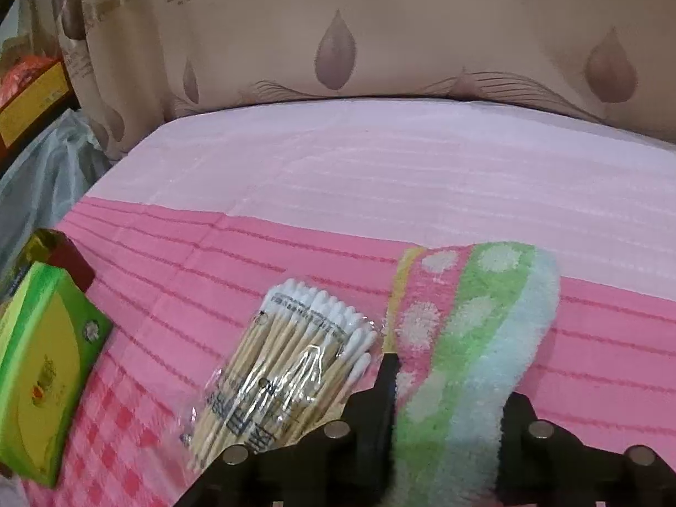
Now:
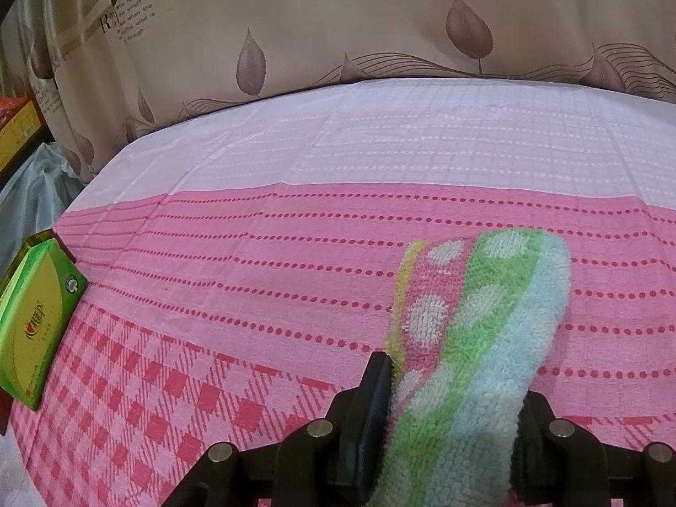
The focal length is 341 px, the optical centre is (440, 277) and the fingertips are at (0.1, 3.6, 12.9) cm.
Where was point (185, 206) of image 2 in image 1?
[255, 243]
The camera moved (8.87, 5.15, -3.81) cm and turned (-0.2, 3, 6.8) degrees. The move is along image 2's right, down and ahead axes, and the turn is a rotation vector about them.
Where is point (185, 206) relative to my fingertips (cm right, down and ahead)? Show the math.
In image 1: (255, 243)
Lens distortion: too large to triangulate
Estimated depth ≈ 22.3 cm
Right of the camera ≈ -21.4 cm
Down from the camera ≈ -6.0 cm
Offset = (right, down, depth) − fingertips = (-21.4, -6.0, 22.3) − (0.1, 3.6, 12.9) = (-21.5, -9.6, 9.4) cm
Between the fingers? no
